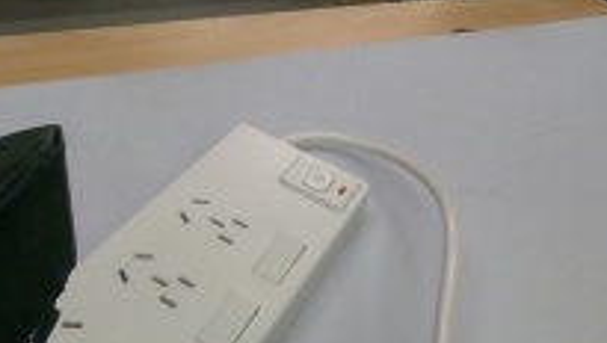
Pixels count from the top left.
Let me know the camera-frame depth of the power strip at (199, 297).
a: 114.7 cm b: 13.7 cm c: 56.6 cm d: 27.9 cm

d

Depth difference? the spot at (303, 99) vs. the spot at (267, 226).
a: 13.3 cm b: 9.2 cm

a

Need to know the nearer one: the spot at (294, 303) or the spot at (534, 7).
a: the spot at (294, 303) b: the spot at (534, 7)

a

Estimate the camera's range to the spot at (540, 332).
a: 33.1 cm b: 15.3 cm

a

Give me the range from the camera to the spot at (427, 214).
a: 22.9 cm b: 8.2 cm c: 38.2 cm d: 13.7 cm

c

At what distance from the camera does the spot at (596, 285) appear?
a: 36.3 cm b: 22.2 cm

a

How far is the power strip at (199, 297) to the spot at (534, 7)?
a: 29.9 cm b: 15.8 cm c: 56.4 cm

c

